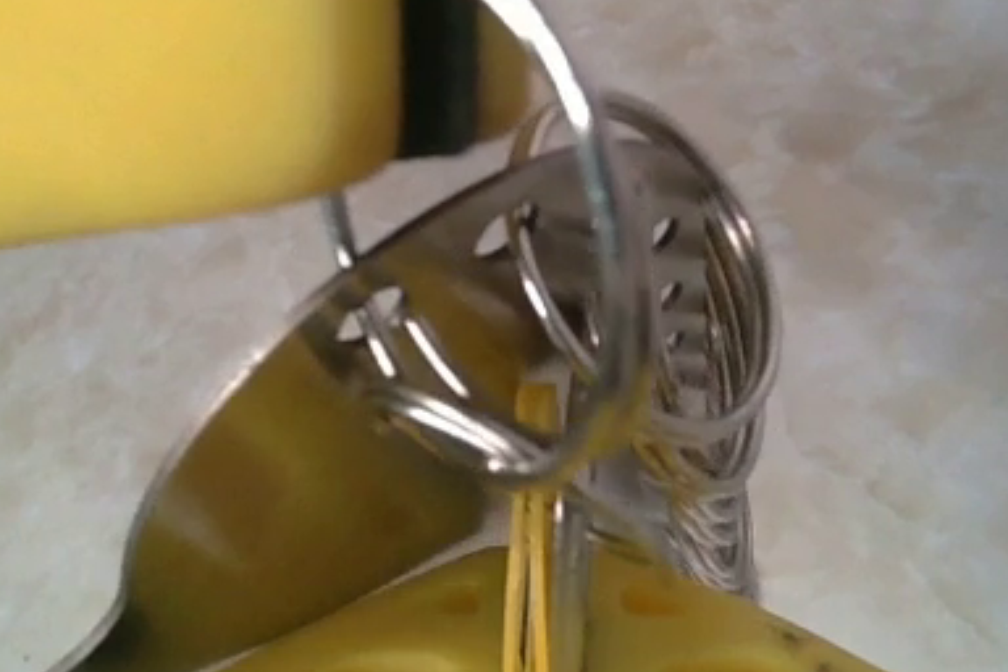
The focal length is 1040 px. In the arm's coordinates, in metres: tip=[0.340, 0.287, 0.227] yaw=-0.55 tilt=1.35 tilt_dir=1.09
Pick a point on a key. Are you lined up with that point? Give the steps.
Key: at (531, 589)
Where the gripper would land, going straight down: (553, 608)
Error right in the image ≈ 0.006 m (measured parallel to the ground, though from here the point appears left of the landing spot)
Error up in the image ≈ -0.012 m
Image right, in the arm's axes = (cos(yaw), sin(yaw)) = (cos(-0.55), sin(-0.55)) = (0.853, -0.523)
Image up, in the arm's axes = (-sin(yaw), cos(yaw)) = (0.523, 0.853)
Move = error right * image right + error up * image up = 0.006 * (0.853, -0.523) + (-0.012) * (0.523, 0.853) = (-0.001, -0.013) m
Target = tip + move = (0.340, 0.287) + (-0.001, -0.013) = (0.339, 0.274) m
Distance to move = sqrt((-0.001)^2 + (-0.013)^2) = 0.013 m
Lined up (within 0.02 m)? 0.013 < 0.02, so yes
